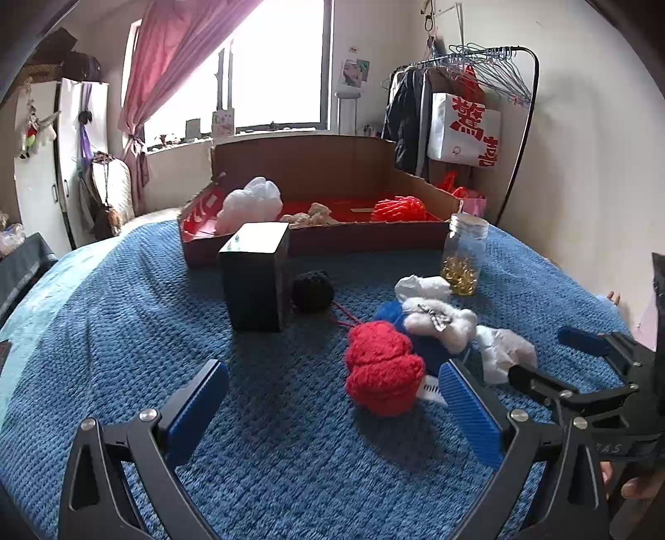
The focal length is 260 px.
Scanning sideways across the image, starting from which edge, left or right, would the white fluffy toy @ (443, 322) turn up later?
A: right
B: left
B
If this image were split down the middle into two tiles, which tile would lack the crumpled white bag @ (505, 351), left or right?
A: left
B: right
A
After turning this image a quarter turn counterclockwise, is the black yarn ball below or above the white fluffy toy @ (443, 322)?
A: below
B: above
A
